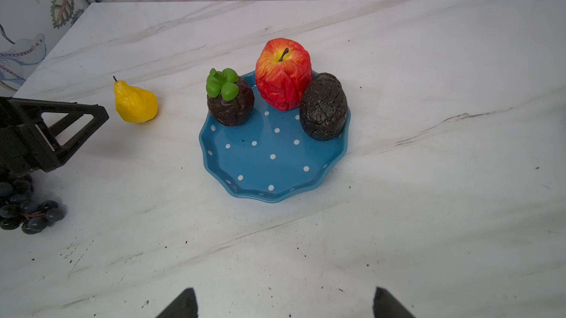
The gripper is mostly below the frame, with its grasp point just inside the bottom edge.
Is 4 in more than the distance from the fingertips to the red apple? Yes or no?

No.

How far ahead, along the approach direction, is the blue polka-dot fruit bowl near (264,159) from the gripper fingers?

Roughly 7.8 in.

Looking at the image, is the dark avocado near (324,100) situated on the gripper's left or right?

Right.

Which side would I find the blue polka-dot fruit bowl on relative to my fingers, left or right?

Left.

What planar move lines the claw up with the green-topped dark fruit near (228,88), no forward motion?

2.7 in left, 2.6 in up.

The green-topped dark fruit near (228,88) — how far ahead of the fingertips along the approach axis?

Roughly 8.3 in.

